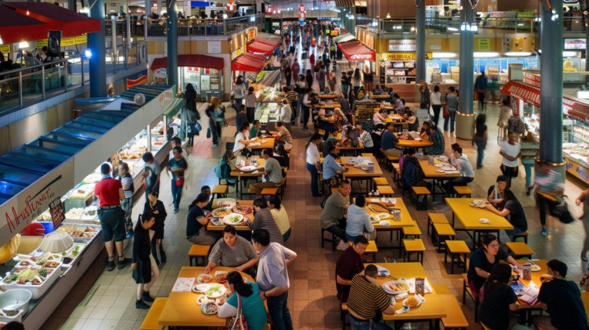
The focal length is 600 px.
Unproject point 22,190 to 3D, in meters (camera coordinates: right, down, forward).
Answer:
(-3.11, 0.30, 6.90)

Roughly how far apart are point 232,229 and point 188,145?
11.6 metres

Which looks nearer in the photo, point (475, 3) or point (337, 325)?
point (337, 325)

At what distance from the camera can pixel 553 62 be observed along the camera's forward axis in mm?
12803

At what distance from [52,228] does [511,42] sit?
24.1 m

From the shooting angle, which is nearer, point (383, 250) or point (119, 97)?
point (383, 250)

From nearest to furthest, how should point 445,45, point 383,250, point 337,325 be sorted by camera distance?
point 337,325
point 383,250
point 445,45

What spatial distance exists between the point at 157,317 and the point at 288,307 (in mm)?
2183

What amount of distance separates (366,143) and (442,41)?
47.8 feet

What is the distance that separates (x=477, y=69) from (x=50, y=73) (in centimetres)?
2237

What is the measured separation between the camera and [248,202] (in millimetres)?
10945

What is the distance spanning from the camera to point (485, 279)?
7.91 metres

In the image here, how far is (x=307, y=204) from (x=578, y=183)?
6.63m

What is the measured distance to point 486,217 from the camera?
9998 millimetres

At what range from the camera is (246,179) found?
44.5ft

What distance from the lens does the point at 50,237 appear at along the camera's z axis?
9400 mm

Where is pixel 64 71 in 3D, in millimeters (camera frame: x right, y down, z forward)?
(-4533, -1838, 11910)

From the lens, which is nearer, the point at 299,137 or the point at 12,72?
the point at 12,72

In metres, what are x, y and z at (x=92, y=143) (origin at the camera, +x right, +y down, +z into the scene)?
(-3.12, -0.33, 9.31)

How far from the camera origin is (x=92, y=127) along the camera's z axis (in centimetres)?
1046

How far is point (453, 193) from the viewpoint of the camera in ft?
41.6

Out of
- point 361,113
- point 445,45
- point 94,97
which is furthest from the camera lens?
point 445,45

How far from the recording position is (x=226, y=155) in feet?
43.5
